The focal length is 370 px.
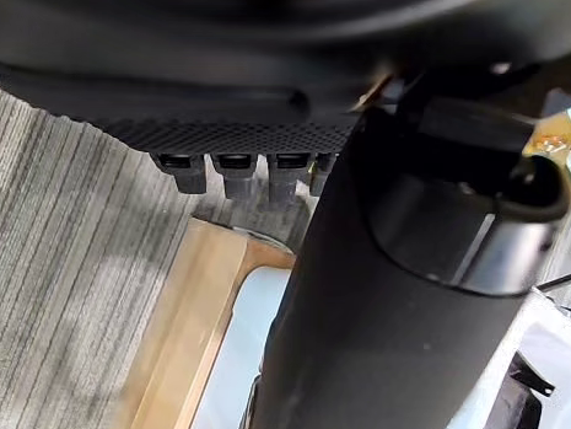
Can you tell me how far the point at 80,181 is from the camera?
49.4 centimetres

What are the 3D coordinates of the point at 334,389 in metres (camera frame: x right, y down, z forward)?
(0.009, 0.033, 0.070)

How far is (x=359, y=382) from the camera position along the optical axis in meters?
0.07

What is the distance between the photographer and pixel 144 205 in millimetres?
547

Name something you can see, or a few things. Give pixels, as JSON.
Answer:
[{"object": "light wooden board", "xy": [168, 370]}]

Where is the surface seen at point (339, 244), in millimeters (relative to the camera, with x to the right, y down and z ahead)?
(9, 5, 65)

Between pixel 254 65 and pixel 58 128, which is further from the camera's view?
pixel 58 128

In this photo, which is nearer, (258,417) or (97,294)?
(258,417)

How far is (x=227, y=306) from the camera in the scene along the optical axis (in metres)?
0.48

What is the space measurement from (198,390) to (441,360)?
481mm

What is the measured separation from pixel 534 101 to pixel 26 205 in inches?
21.62

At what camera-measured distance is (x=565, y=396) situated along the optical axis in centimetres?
43.7

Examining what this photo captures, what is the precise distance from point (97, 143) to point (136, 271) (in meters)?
0.20

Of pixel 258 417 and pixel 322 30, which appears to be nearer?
pixel 322 30

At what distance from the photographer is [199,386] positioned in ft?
1.56

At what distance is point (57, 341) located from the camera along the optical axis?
1.646 ft

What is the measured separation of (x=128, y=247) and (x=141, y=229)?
0.110ft

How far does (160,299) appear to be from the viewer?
58.3 cm
